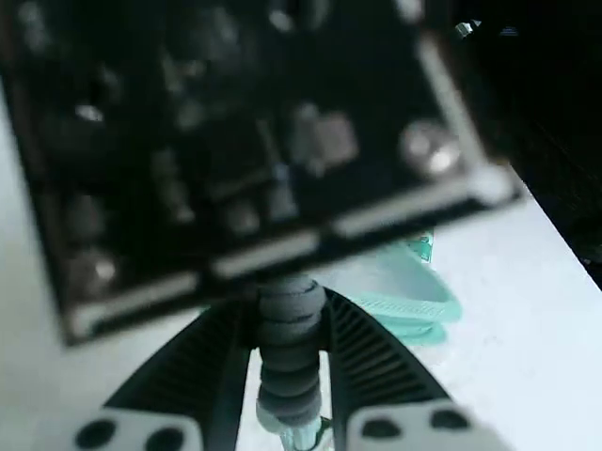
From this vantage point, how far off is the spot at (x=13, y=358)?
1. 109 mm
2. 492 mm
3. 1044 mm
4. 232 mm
4
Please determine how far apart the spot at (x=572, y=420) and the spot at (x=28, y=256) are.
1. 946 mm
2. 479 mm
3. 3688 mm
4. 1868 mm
2
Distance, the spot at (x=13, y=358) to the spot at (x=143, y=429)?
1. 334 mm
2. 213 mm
2
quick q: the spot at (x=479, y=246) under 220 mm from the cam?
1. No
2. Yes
1
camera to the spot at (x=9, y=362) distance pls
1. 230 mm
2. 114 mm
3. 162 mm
1
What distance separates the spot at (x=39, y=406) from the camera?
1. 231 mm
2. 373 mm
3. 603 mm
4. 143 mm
1
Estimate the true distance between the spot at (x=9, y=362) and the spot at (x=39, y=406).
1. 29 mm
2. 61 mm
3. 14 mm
1
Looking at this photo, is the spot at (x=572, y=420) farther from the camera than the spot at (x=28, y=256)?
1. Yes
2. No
1
